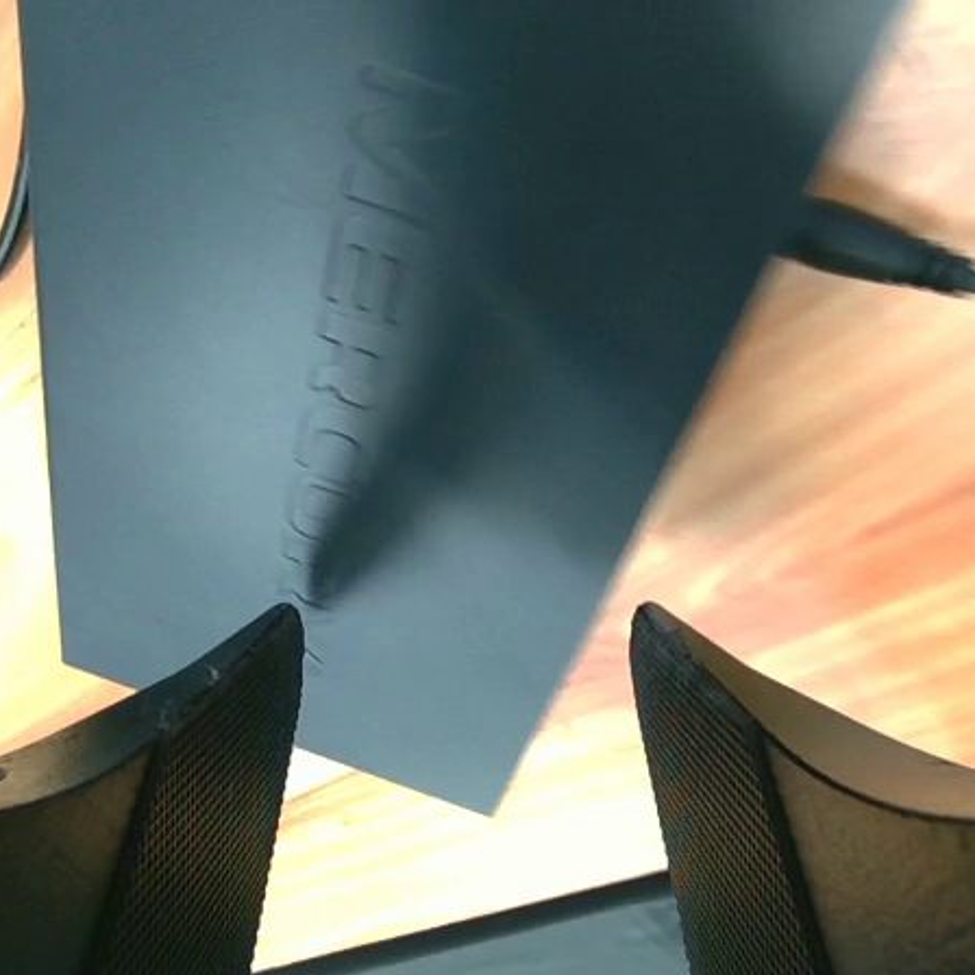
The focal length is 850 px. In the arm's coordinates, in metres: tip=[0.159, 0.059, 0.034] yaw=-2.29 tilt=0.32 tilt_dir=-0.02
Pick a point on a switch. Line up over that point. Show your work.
Switch: at (375, 327)
Going straight down, the gripper lands at: (468, 628)
Gap right in the image ≈ -0.013 m
Gap up in the image ≈ 0.055 m
Image right, in the arm's axes = (cos(yaw), sin(yaw)) = (cos(-2.29), sin(-2.29)) = (-0.659, -0.752)
Image up, in the arm's axes = (-sin(yaw), cos(yaw)) = (0.752, -0.659)
Move = gap right * image right + gap up * image up = -0.013 * (-0.659, -0.752) + 0.055 * (0.752, -0.659) = (0.050, -0.026) m
Goal = tip + move = (0.159, 0.059) + (0.050, -0.026) = (0.209, 0.033) m
Length of the move = sqrt(0.050^2 + (-0.026)^2) = 0.056 m
Already lined up (within 0.02 m)? 0.056 >= 0.02, so no
